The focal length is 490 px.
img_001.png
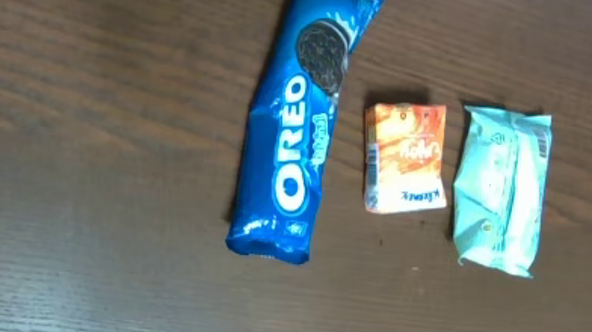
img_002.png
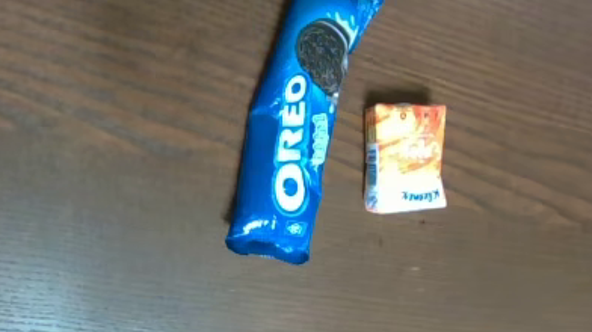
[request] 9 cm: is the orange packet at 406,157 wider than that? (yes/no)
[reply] No
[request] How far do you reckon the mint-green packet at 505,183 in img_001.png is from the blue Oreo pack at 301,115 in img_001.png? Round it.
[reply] Approx. 17 cm
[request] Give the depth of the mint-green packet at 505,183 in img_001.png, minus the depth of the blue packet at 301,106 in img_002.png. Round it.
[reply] 5 cm
